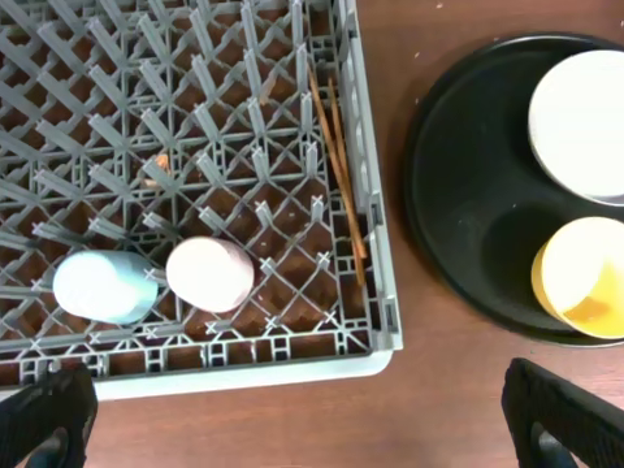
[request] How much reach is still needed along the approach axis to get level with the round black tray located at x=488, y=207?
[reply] Around 376 millimeters forward.
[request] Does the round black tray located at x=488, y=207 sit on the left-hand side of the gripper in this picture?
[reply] no
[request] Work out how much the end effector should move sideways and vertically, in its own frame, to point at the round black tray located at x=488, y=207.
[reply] You'd move 211 millimeters right and 111 millimeters down.
